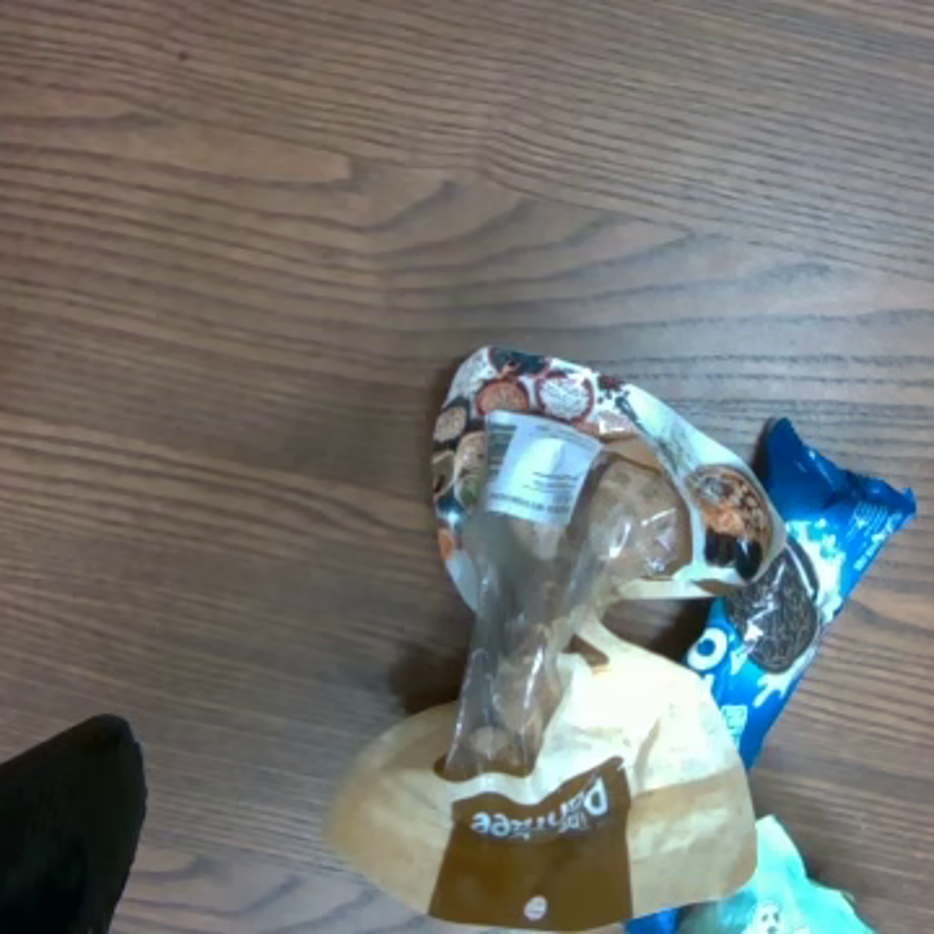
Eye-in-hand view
Question: you're the gripper. is the snack packet at (538, 813) less than 110 mm from your fingertips? True or false?
Answer: False.

Question: Tell me how far the end effector's fingertips are from the blue packet at (844, 509). Tell me briefly.
Answer: It's 226 mm.

